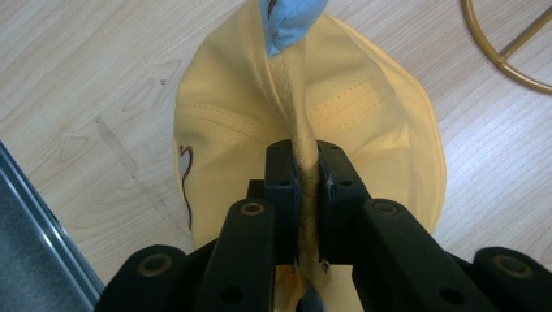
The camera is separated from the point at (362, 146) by 13.6 centimeters.
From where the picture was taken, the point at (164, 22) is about 22.2 centimeters away.
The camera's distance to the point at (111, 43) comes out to 22.6 centimeters.
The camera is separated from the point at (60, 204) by 23.5 centimeters.
